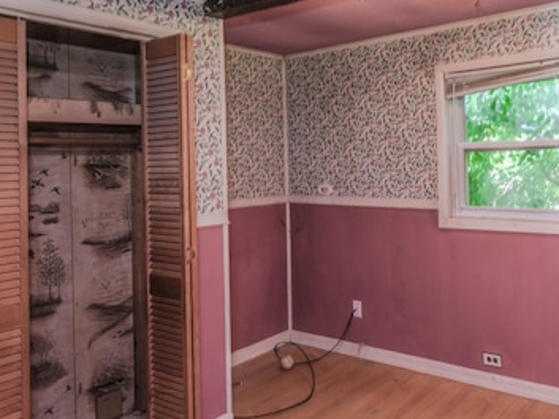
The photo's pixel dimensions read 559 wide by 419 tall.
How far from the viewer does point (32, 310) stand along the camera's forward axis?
2.68 meters

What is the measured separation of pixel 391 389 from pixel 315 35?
93.3 inches

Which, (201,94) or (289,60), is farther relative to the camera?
(289,60)

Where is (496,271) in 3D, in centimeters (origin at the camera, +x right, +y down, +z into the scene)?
(133, 38, 289)

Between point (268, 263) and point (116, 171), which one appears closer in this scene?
point (116, 171)

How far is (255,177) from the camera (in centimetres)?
384

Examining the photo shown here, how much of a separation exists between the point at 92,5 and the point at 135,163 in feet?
3.01

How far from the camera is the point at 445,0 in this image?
2.49 meters

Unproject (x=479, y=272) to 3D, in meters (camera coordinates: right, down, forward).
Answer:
(1.25, 0.40, 2.98)

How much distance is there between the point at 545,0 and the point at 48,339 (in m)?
3.16

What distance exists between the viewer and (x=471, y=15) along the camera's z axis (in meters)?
2.74

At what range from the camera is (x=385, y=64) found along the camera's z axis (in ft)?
10.9

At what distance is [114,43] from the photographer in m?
2.70

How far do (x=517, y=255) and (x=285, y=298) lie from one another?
191cm

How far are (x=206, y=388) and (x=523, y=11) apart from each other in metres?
2.75

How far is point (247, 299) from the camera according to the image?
3.84m

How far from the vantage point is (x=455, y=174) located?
3084 mm

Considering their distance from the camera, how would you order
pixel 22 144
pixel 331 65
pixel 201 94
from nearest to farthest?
pixel 22 144, pixel 201 94, pixel 331 65

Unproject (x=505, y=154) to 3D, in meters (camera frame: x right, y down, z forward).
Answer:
(1.41, -0.34, 2.87)

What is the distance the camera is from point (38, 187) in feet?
8.66

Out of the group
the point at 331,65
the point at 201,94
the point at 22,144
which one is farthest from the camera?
the point at 331,65

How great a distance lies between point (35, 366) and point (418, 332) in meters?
2.20

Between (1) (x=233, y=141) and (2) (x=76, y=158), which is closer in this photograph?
(2) (x=76, y=158)
